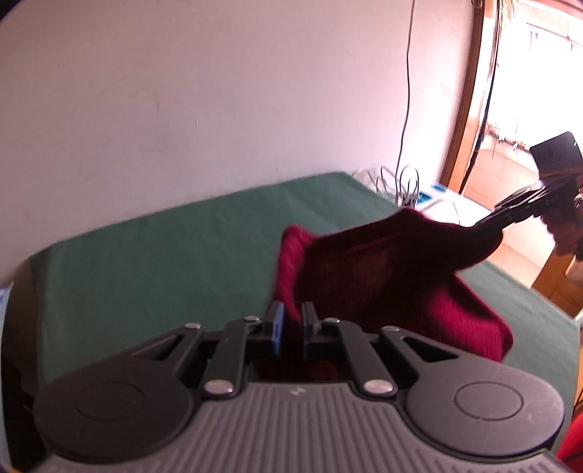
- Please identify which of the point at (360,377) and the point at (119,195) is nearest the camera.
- The point at (360,377) sits closer.
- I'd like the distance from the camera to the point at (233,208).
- The point at (233,208) sits about 50.0 cm away.
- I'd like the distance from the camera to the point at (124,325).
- The depth is 24.2 cm.
